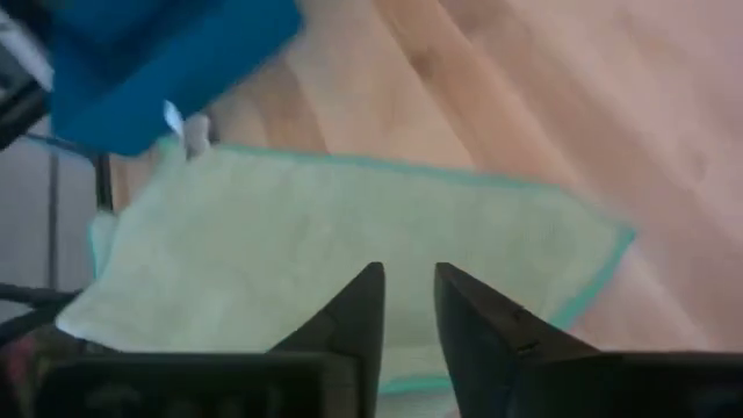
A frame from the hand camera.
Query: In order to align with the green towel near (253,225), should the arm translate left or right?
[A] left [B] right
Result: A
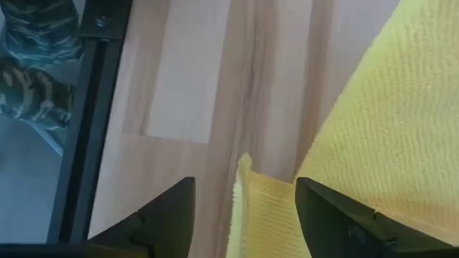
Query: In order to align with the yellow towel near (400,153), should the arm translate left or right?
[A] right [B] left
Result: A
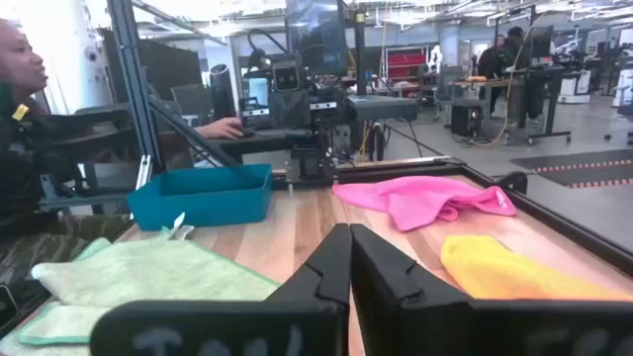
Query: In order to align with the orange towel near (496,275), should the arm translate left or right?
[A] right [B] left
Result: A
